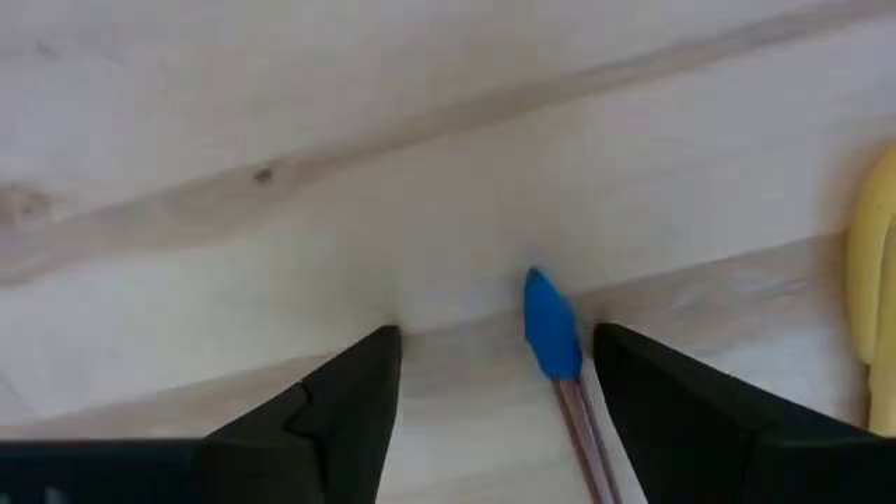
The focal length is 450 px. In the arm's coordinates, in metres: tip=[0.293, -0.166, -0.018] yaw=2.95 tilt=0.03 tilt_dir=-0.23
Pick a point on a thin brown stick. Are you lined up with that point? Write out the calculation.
Thin brown stick: pixel (555, 336)
Going straight down, the gripper lands at: (493, 335)
Offset right in the picture ≈ 0.014 m
Offset up in the picture ≈ 0.003 m
Picture right, in the arm's axes = (cos(yaw), sin(yaw)) = (cos(2.95), sin(2.95)) = (-0.982, 0.190)
Picture up, in the arm's axes = (-sin(yaw), cos(yaw)) = (-0.190, -0.982)
Move = offset right × picture right + offset up × picture up = 0.014 × (-0.982, 0.190) + 0.003 × (-0.190, -0.982) = (-0.014, 0.000) m
Goal = tip + move = (0.293, -0.166) + (-0.014, 0.000) = (0.279, -0.166) m
Distance to move = √((-0.014)² + 0.000²) = 0.014 m
Lined up (within 0.02 m)? 0.014 < 0.02, so yes
